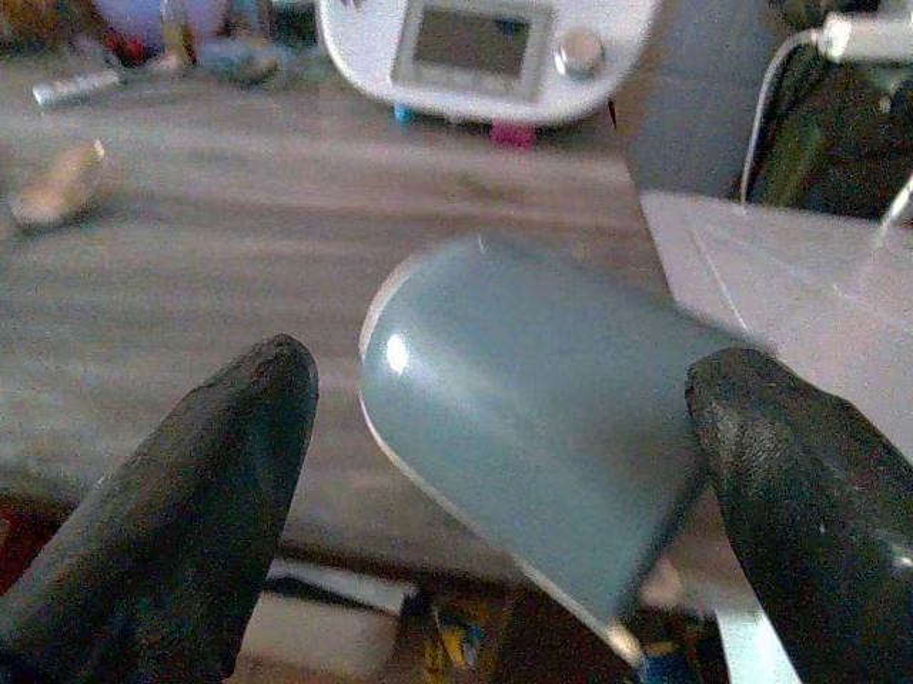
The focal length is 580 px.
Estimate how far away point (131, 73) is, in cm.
53.2
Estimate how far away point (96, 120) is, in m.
0.43
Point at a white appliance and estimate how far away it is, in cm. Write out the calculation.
Location: (539, 63)
Opposite edges: (335, 62), (634, 62)
Size in pixels = 634 - 335 = 299 px
Physical size ≈ 24.7 cm
Depth = focal length × physical size / size in pixels = 580 × 24.7 / 299 = 47.9 cm
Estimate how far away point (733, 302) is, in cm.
30.8
